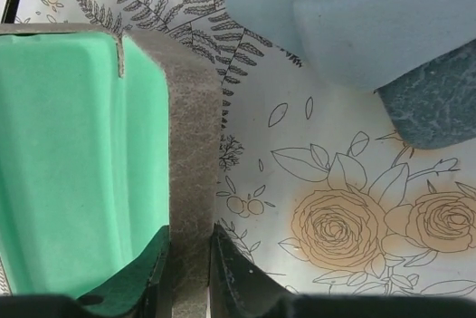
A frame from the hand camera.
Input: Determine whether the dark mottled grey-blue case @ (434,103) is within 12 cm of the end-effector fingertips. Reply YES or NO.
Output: YES.
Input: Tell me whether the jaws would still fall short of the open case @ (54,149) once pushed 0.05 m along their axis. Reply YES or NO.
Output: NO.
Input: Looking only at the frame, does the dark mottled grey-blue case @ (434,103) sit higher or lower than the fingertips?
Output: Higher.
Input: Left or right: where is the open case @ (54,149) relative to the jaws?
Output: left
